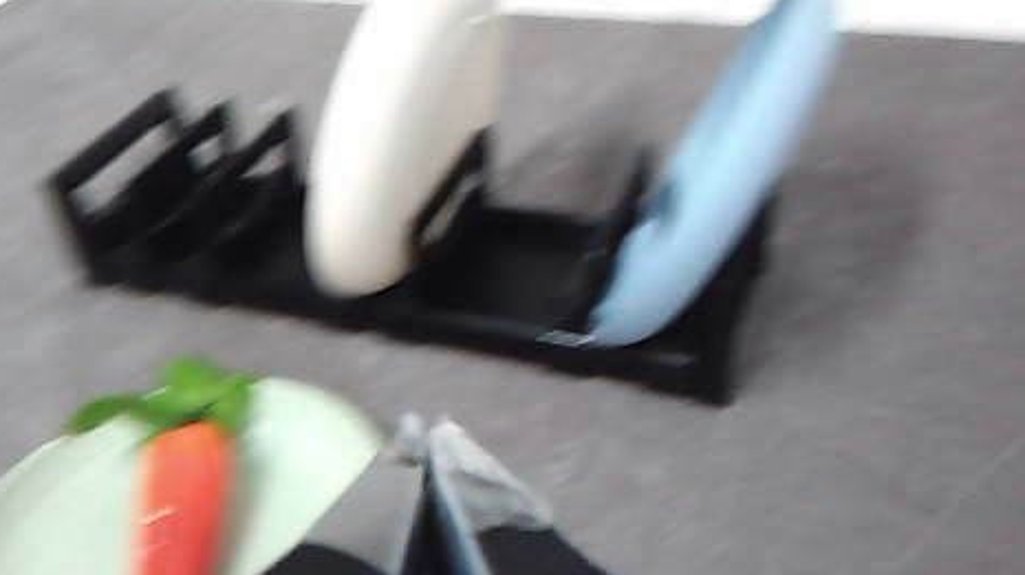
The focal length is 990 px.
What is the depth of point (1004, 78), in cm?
66.5
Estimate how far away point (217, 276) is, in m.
0.576
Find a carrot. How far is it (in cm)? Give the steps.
Location: (188, 461)
Edges: (135, 526), (218, 535)
Size in pixels = √((218 - 135)² + (535 - 526)²) = 83 px
Physical size ≈ 3.6 cm
Distance = focal length · physical size / size in pixels = 990 · 3.6 / 83 = 42.9 cm
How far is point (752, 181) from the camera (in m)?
0.393
